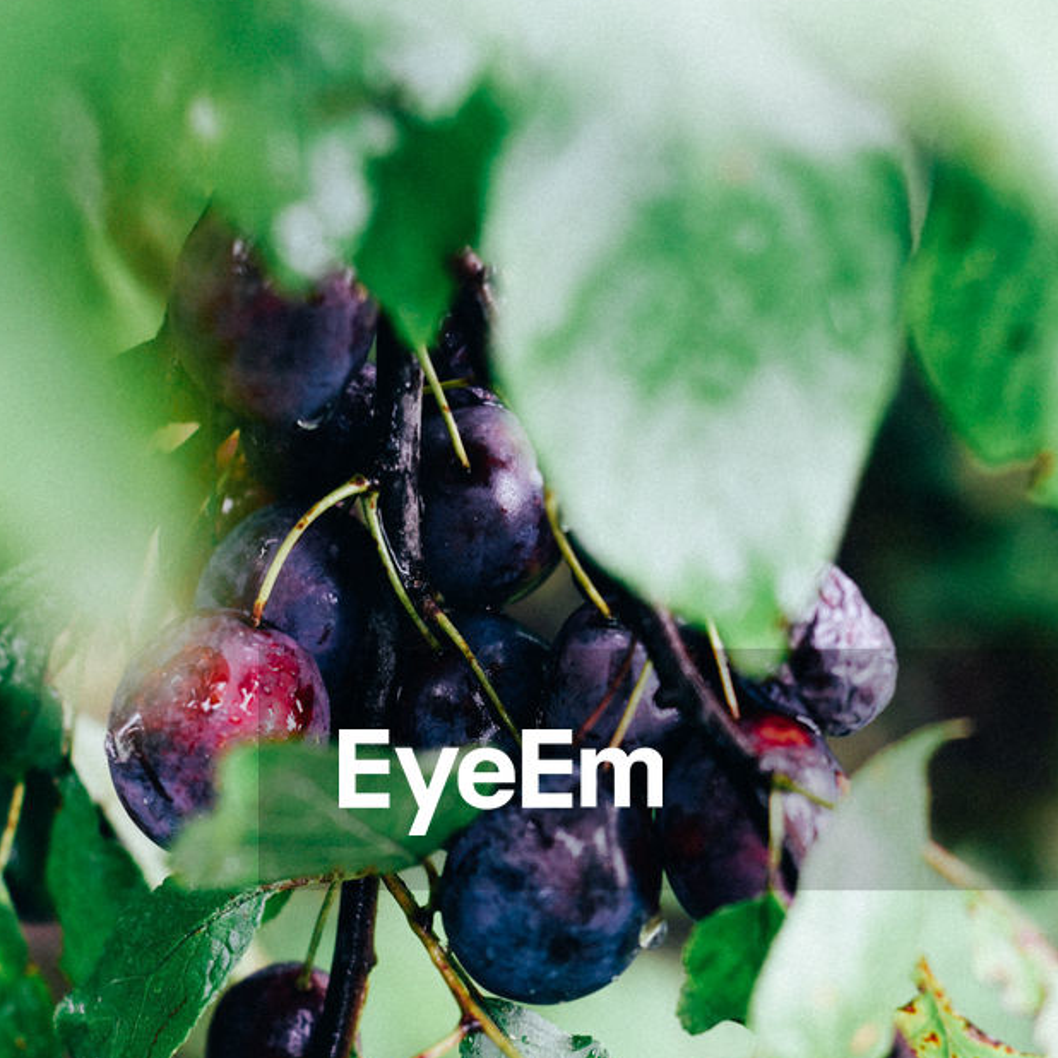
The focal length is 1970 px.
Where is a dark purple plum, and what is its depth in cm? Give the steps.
Position in the image: (206, 713)
Edge pixels: (118, 791), (293, 641)
Apparent size = √((293 − 118)² + (791 − 641)²) = 230 px
Physical size ≈ 2.9 cm
Distance = focal length × physical size / apparent size = 1970 × 2.9 / 230 = 24.8 cm
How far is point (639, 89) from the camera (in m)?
0.141
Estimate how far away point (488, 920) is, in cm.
23.5
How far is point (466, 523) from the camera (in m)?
0.268
